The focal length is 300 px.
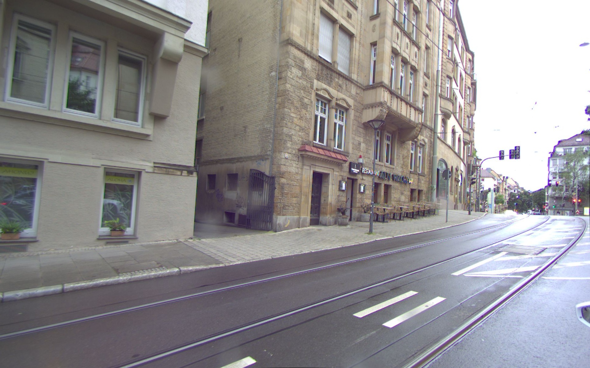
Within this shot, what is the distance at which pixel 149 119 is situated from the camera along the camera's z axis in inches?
326

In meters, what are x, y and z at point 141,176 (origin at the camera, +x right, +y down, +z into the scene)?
(-4.17, -0.25, 8.09)

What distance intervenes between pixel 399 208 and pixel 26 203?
17813 mm

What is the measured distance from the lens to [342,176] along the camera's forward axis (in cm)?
1440

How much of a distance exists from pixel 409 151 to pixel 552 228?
9971 mm

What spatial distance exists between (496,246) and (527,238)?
2456mm

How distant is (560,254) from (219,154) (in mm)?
12987

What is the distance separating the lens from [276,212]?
11.3 metres

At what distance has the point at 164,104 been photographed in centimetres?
824

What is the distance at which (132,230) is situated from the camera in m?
8.24

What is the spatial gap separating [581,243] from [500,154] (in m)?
26.5

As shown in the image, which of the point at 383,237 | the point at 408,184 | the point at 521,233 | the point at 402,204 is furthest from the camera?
the point at 408,184

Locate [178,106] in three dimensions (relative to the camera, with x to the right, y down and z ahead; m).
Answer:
(-3.45, -2.24, 8.84)

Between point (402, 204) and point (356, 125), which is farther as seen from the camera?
point (402, 204)

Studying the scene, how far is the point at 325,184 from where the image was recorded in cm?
1359

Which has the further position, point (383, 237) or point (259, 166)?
point (259, 166)

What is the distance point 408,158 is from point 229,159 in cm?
1339

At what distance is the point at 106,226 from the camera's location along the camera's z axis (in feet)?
25.9

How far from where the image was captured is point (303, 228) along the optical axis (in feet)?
37.7

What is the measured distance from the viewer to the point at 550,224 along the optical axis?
14765mm

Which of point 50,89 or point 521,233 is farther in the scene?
point 521,233

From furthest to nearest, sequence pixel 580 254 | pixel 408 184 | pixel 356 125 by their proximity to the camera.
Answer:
pixel 408 184
pixel 356 125
pixel 580 254

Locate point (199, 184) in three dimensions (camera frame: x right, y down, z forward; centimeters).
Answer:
(-511, -11, 1583)
